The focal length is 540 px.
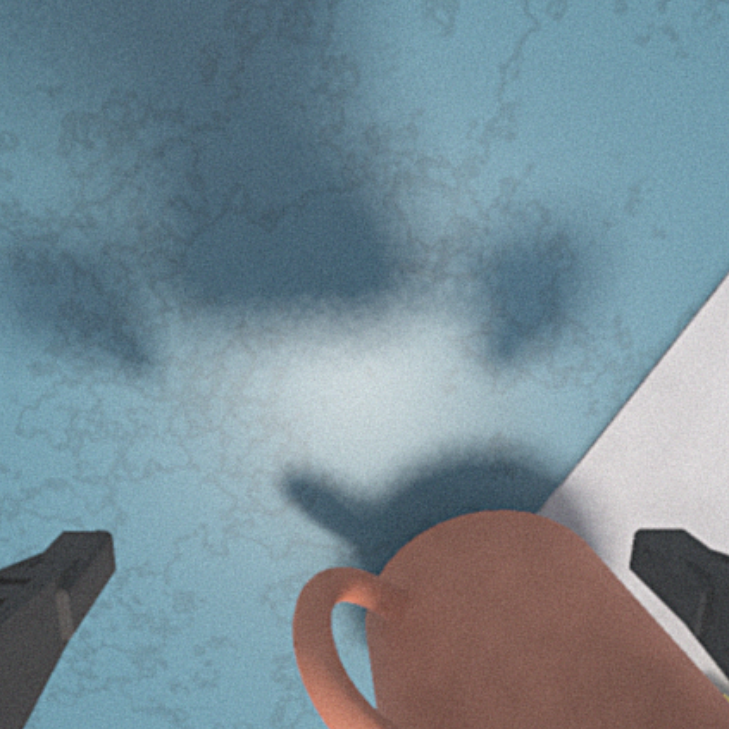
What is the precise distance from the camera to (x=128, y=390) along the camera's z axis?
166 mm

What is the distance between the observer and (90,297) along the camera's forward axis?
0.16m

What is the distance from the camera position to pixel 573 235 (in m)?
0.17

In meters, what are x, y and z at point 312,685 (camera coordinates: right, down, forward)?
(-0.011, 0.070, 0.113)

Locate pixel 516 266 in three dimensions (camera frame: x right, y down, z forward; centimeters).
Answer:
(4.5, -2.9, 17.0)

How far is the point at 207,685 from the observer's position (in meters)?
0.20

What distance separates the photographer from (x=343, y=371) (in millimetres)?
172

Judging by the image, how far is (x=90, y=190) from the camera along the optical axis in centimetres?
15.2

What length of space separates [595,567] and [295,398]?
0.10 meters

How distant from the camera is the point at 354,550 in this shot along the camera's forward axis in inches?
7.37

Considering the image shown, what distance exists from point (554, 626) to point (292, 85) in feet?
0.51

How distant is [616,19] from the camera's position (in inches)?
6.22

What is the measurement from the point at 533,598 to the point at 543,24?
151 millimetres
